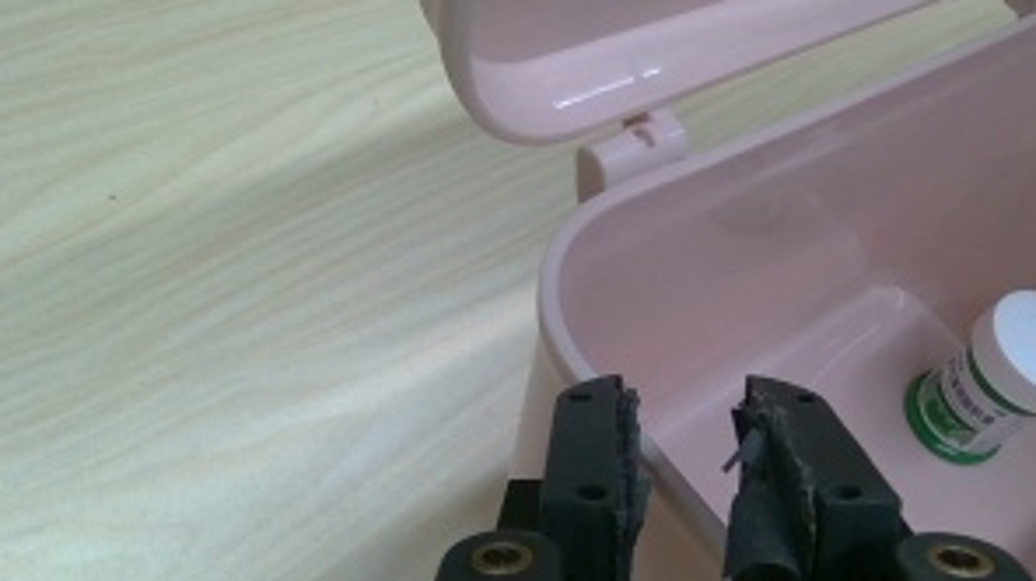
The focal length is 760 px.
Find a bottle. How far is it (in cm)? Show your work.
Pixel: (1030, 365)
Endpoints: (969, 339), (1034, 417)
Size in the image = sqrt((1034 - 969)^2 + (417 - 339)^2) = 102 px
Actual size ≈ 3.1 cm
Distance = focal length * actual size / size in the image = 760 * 3.1 / 102 = 23.1 cm
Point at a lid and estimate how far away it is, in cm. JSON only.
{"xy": [572, 57], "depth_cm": 13.7}
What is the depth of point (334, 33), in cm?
31.3
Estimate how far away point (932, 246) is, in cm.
28.6
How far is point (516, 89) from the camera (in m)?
0.135
